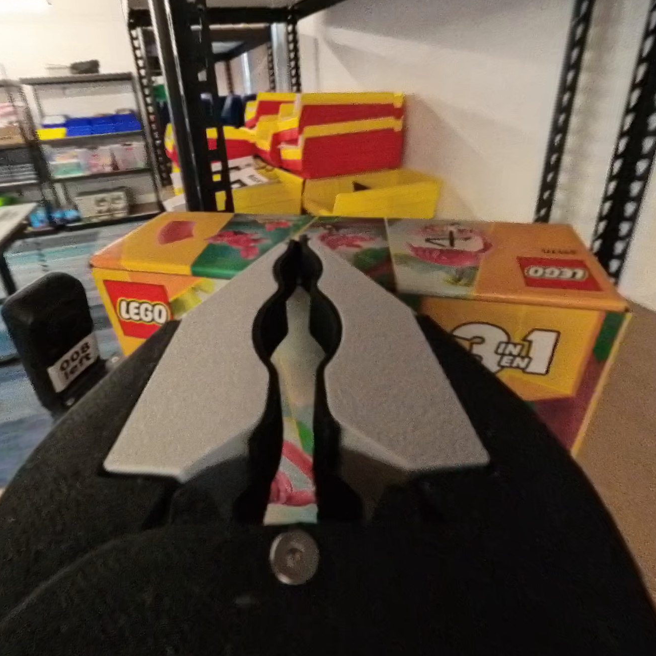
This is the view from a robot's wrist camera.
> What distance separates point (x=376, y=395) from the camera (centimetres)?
About 7.9 centimetres.
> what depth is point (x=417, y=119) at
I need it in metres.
1.004 metres from the camera.
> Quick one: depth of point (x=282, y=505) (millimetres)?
227 millimetres.
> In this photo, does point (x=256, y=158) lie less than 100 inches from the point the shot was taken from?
Yep.
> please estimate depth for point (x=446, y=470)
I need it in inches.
2.7 inches.
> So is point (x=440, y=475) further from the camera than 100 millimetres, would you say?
Nope.
